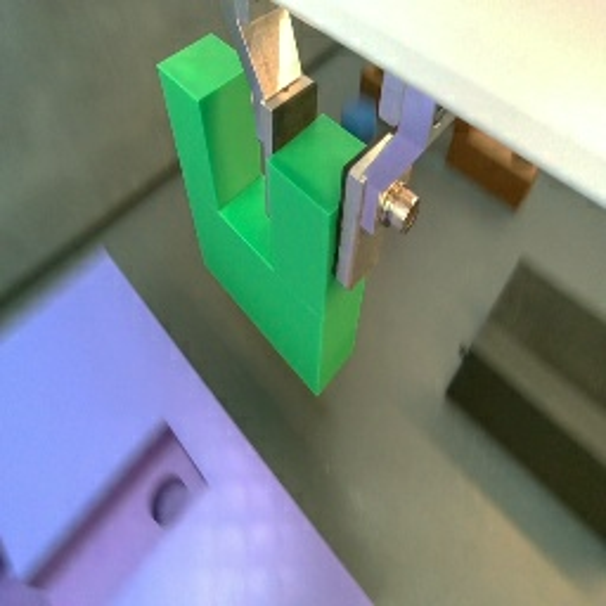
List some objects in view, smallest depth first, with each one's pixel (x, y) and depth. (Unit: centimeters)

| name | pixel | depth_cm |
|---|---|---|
| purple plastic board | [88, 375] | 19.4 |
| blue round object | [358, 117] | 21.8 |
| black block | [533, 377] | 24.8 |
| brown wooden block | [500, 171] | 31.9 |
| brown wooden block | [370, 81] | 37.4 |

